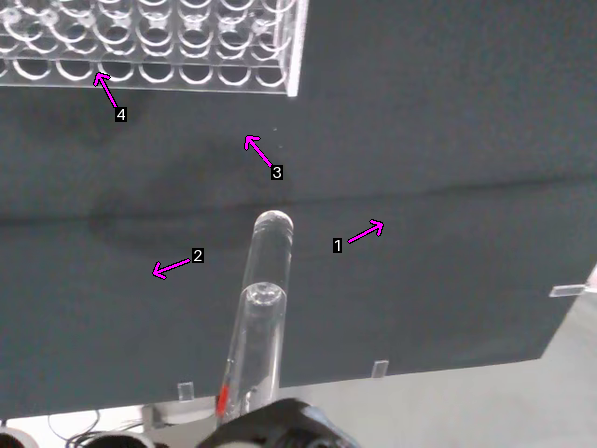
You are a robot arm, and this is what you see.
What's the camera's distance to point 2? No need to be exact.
0.58 m.
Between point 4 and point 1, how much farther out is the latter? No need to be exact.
0.21 m.
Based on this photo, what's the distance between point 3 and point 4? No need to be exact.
0.15 m.
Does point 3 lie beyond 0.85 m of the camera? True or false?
False.
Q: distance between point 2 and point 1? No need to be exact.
0.24 m.
